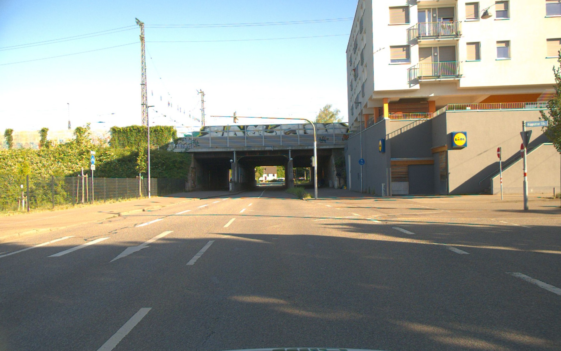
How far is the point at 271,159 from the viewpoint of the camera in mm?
77440

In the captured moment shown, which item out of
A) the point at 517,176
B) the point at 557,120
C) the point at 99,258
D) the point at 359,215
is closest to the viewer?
the point at 99,258

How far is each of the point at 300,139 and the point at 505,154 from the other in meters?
36.9

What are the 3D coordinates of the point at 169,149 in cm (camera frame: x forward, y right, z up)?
(6663, -1627, 306)

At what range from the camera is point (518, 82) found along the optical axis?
113 ft

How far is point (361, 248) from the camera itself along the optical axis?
10.1 metres

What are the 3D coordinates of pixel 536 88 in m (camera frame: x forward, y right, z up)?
(35.23, 18.78, 5.96)

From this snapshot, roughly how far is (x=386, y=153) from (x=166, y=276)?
29859 millimetres

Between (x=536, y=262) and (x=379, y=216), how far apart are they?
949 centimetres

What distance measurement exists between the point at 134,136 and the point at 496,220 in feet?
192

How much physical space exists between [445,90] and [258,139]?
34972 millimetres

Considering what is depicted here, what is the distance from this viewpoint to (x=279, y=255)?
944cm

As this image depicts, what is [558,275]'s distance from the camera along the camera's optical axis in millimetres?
7414

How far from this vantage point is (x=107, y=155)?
61.2m

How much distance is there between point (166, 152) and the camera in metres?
65.1

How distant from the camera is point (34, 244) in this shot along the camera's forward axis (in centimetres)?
1293

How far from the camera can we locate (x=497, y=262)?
8.51 metres

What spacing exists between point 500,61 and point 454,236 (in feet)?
89.1

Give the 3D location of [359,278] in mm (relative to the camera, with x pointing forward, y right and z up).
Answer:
(7210, 1141, -1542)

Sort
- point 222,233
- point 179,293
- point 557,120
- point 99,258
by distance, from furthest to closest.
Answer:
point 557,120, point 222,233, point 99,258, point 179,293

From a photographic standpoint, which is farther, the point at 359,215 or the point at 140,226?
the point at 359,215

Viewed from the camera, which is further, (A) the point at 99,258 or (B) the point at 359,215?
(B) the point at 359,215

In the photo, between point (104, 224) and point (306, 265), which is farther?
point (104, 224)
